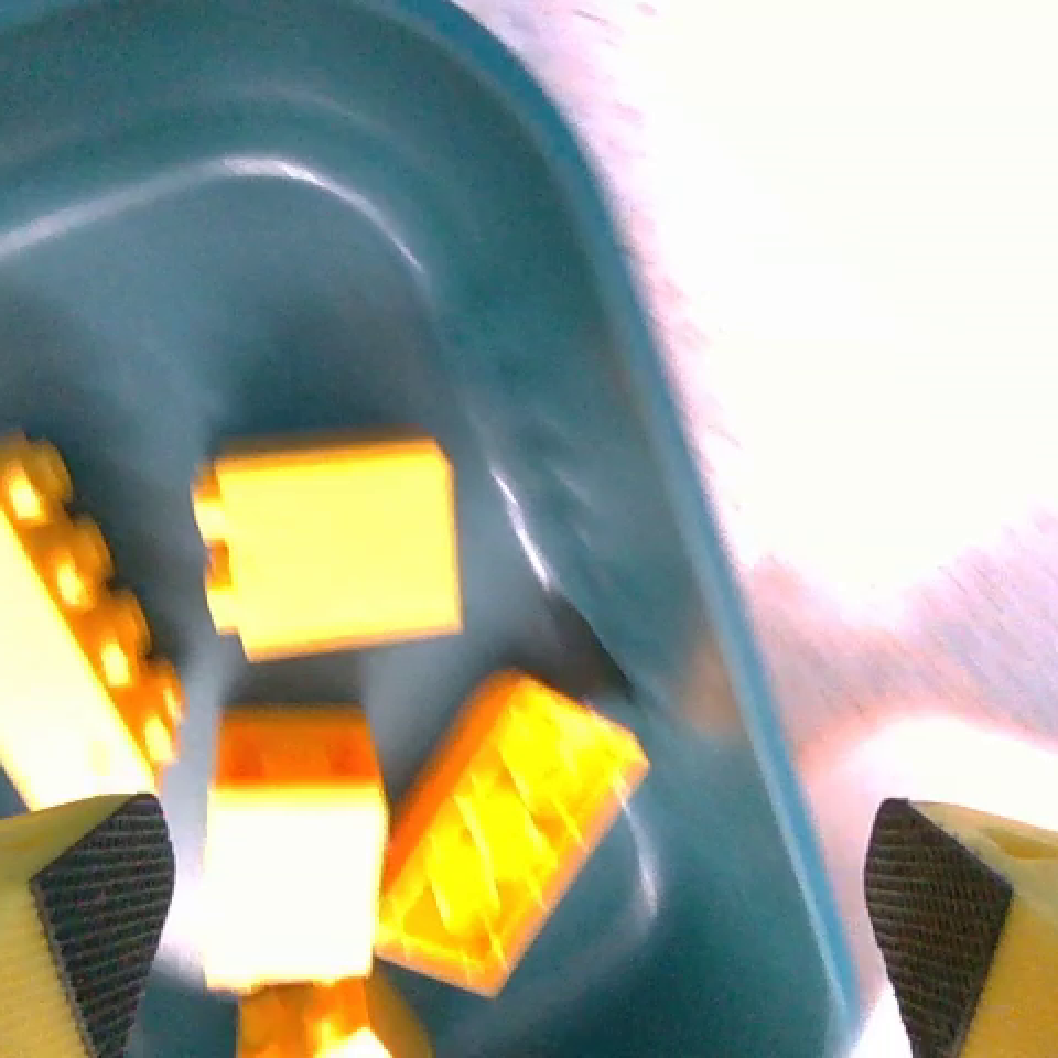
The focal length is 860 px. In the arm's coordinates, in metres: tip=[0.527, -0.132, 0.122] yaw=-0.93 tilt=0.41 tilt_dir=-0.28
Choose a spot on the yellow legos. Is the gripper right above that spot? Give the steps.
Yellow legos: at (331, 543)
Spot straight below the gripper: (400, 638)
Gap right in the image ≈ -0.011 m
Gap up in the image ≈ 0.019 m
Image right, in the arm's axes = (cos(yaw), sin(yaw)) = (cos(-0.93), sin(-0.93)) = (0.598, -0.802)
Image up, in the arm's axes = (-sin(yaw), cos(yaw)) = (0.802, 0.598)
Move = gap right · image right + gap up · image up = -0.011 · (0.598, -0.802) + 0.019 · (0.802, 0.598) = (0.009, 0.020) m
Target = tip + move = (0.527, -0.132) + (0.009, 0.020) = (0.536, -0.112) m
Length of the move = √(0.009² + 0.020²) = 0.022 m
Lined up (within 0.02 m)? 0.022 ≥ 0.02, so no
